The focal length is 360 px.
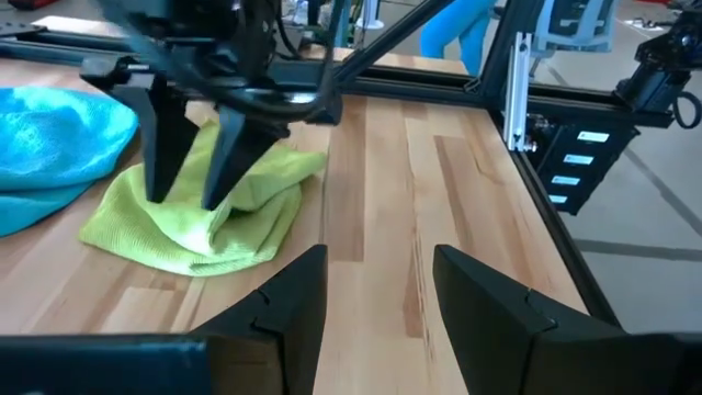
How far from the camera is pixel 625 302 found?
128.8 cm

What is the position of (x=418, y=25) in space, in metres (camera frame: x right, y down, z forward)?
(0.085, -0.229, 0.463)

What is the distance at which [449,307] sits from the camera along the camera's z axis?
0.092 meters

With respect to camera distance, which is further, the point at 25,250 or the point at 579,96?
the point at 579,96

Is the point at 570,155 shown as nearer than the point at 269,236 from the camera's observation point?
No

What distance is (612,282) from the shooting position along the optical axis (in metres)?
1.352

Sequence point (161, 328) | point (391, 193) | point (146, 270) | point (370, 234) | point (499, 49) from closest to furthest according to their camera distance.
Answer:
point (161, 328) → point (146, 270) → point (370, 234) → point (391, 193) → point (499, 49)

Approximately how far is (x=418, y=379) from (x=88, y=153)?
1.209ft

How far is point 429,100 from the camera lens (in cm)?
53.4

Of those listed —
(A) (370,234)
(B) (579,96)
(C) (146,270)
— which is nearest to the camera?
(C) (146,270)

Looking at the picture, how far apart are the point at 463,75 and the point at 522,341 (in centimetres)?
57.7

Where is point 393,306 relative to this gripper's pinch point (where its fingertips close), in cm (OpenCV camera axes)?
(2.1, 6.3, 16.6)

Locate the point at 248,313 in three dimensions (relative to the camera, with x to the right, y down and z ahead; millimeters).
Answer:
(-19, 20, 64)

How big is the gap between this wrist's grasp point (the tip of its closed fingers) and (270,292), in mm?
46

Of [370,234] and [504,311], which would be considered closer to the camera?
[504,311]

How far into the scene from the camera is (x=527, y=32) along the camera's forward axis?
1.536 ft

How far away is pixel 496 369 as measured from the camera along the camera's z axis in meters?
0.071

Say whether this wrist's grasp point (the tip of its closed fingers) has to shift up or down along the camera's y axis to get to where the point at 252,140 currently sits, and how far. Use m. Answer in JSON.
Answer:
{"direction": "up", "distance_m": 0.060}

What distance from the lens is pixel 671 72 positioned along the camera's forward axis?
19.41 inches

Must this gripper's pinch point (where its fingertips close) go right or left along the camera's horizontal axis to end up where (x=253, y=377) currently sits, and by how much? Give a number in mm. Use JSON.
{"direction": "left", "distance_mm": 23}

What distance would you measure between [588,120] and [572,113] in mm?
29

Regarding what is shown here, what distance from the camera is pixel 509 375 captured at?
0.216 feet

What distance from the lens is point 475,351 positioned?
7.9cm

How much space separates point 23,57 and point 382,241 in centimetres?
59.2

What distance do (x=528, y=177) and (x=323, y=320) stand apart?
15.47 inches

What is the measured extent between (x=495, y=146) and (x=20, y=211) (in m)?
0.499

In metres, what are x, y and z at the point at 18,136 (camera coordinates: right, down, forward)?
(-0.328, -0.063, 0.344)
